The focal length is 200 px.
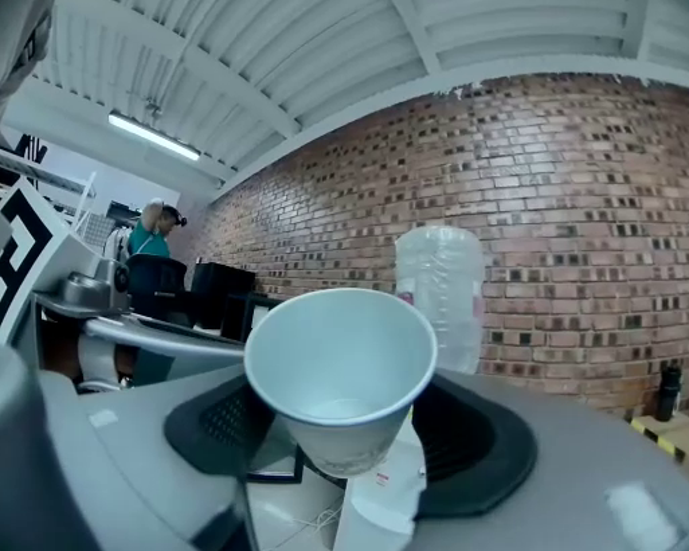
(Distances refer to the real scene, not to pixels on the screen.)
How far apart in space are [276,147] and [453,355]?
2.40 meters

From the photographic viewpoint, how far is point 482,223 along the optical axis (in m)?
0.74

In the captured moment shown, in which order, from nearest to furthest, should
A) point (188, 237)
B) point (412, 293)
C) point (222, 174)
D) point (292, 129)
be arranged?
1. point (412, 293)
2. point (292, 129)
3. point (222, 174)
4. point (188, 237)

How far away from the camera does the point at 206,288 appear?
4.114 ft

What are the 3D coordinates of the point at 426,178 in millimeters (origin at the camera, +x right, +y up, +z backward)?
(413, 489, -920)

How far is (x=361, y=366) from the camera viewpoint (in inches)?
4.03

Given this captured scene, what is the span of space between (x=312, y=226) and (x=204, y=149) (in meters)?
2.38

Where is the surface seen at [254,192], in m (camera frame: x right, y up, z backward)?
(-0.960, 0.876, -1.963)

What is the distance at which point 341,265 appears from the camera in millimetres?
1121

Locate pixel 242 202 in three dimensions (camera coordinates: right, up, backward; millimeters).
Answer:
(-1167, 831, -2095)

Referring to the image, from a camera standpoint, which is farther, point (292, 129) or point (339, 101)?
point (292, 129)

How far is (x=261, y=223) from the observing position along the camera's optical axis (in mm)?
1723

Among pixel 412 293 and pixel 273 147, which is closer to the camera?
pixel 412 293

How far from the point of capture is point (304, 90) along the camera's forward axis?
1.42 meters

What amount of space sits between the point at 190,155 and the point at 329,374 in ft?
8.95

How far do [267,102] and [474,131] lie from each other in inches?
70.91

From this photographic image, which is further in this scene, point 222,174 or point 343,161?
point 222,174

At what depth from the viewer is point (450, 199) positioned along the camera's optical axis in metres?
0.83

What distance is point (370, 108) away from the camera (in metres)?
1.25

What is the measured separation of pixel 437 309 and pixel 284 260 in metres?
1.18

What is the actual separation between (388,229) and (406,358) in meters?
0.96

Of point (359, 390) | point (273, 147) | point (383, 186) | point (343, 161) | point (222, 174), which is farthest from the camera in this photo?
point (222, 174)

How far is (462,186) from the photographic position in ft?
2.65
